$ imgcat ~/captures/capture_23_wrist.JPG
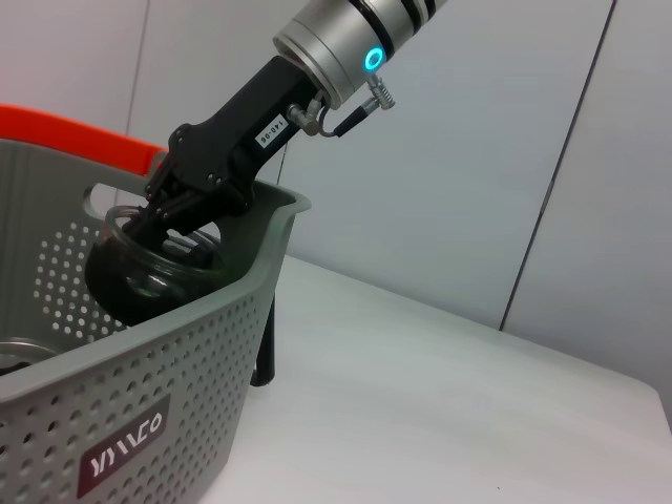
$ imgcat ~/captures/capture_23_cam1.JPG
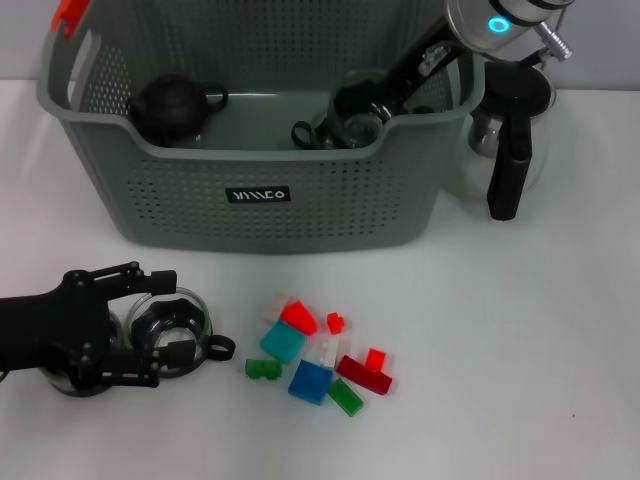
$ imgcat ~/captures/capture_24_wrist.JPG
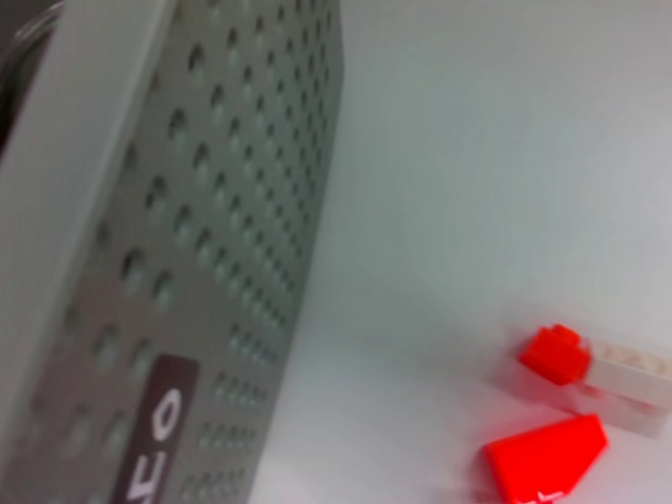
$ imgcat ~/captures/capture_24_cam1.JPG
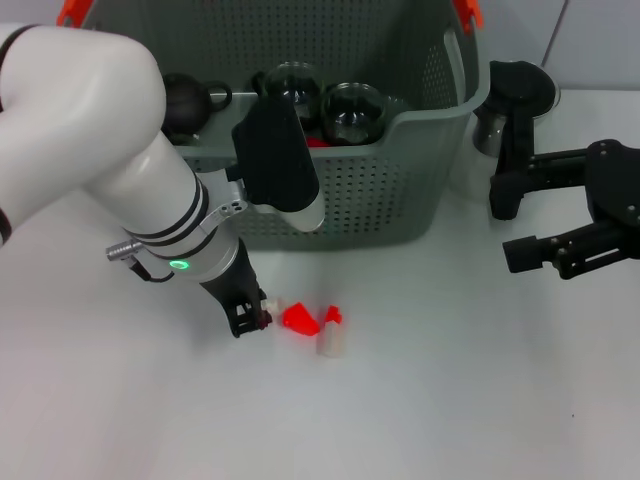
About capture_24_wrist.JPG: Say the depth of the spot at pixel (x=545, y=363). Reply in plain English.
From where the picture was taken, the spot at pixel (x=545, y=363) is about 18.6 cm away.
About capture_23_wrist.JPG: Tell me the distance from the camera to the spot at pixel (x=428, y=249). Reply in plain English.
The spot at pixel (x=428, y=249) appears at a camera distance of 93.8 cm.
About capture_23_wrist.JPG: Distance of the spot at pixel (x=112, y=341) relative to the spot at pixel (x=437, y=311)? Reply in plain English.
A string stretched from the spot at pixel (x=437, y=311) to the spot at pixel (x=112, y=341) would measure 71.8 cm.
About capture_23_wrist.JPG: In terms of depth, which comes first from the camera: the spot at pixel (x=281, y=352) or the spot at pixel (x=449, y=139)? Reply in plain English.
Of the spot at pixel (x=281, y=352) and the spot at pixel (x=449, y=139), the one in front from the camera's view is the spot at pixel (x=281, y=352).
